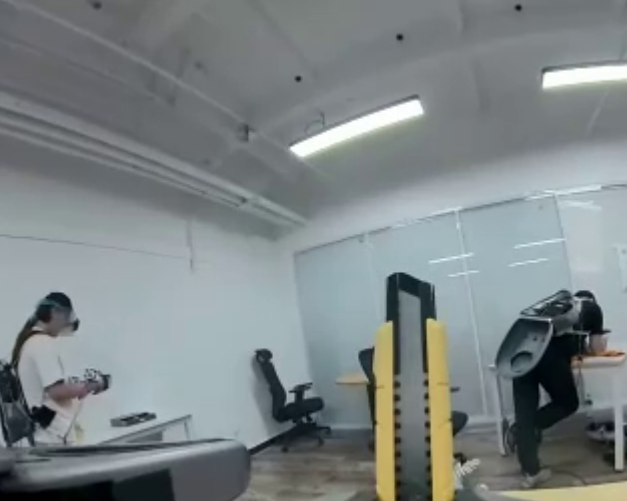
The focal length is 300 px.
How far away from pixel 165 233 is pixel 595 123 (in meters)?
4.73

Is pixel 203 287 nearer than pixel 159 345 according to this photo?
No

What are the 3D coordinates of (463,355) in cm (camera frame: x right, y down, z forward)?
(154.4, 105.8, 275.5)

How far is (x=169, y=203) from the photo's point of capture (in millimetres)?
3301

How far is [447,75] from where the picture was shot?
2945mm

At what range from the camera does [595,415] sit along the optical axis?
5.527 feet

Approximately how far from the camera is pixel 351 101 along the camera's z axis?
3.42 meters

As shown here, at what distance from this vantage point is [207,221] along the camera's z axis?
11.914ft

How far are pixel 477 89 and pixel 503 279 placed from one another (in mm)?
2155

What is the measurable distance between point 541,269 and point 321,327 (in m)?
2.72

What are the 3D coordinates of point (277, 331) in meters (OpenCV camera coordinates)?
(-0.488, 1.007, 3.904)

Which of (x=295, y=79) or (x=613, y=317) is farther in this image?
(x=295, y=79)

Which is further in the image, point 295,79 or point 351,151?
point 351,151

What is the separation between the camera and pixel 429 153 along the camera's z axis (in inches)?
140.66

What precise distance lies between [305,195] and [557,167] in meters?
3.19

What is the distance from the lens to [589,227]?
2.35 meters

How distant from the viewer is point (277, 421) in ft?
10.53
